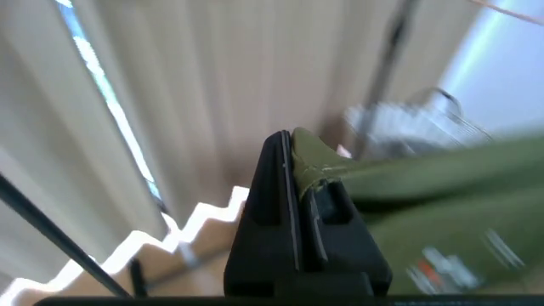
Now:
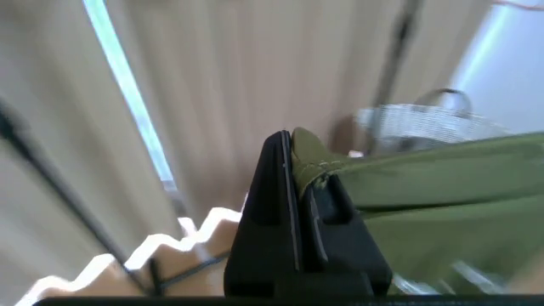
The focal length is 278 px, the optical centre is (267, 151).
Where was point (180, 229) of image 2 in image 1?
[164, 228]
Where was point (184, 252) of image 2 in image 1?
[169, 251]
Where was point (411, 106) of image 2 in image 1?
[402, 106]
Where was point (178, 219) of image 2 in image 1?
[162, 217]
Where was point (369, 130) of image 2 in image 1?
[359, 128]
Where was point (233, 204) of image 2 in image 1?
[219, 199]
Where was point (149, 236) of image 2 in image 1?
[130, 235]
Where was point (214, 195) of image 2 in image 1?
[199, 190]
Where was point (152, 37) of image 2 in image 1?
[130, 32]
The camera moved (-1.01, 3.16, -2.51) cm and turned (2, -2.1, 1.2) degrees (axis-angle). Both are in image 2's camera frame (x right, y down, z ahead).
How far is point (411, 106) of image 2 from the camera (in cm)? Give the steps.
Same point in image 1: (402, 106)
Lens distortion: small
Without the rotation = (402, 106) rotated by (-2, 2.1, -1.2) degrees = (413, 112)
Parallax in y = 112 − 106 = 6 px, too small to triangulate
Depth ≈ 95.8 cm
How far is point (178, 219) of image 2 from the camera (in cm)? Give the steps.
Same point in image 1: (162, 217)
Lens distortion: small
Without the rotation = (162, 217) rotated by (-2, 2.1, -1.2) degrees = (174, 228)
Parallax in y = 228 − 219 = 9 px, too small to triangulate
Depth ≈ 101.8 cm
